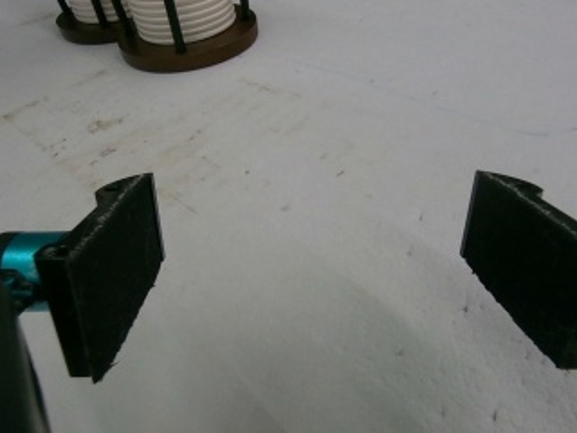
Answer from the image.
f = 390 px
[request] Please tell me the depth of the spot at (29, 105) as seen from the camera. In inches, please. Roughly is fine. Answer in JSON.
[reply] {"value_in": 10}
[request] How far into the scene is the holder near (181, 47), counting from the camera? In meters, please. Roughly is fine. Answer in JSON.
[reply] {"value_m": 0.26}
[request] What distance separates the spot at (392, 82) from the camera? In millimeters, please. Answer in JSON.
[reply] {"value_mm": 237}
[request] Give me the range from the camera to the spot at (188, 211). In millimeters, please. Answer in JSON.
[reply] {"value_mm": 174}
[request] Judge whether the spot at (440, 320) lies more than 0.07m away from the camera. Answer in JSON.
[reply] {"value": true}
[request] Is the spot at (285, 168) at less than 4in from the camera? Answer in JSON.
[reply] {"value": false}
